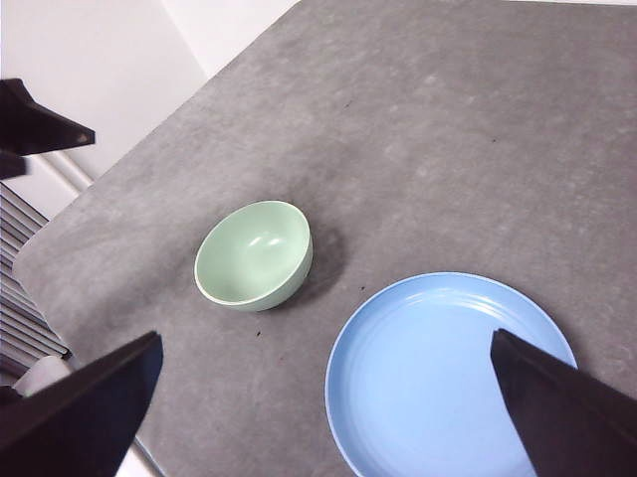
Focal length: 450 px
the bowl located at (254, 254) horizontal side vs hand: left
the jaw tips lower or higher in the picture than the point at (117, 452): higher
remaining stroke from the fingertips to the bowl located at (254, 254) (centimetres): 41
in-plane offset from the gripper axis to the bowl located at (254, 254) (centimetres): left by 9, down by 15
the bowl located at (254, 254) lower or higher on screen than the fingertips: higher
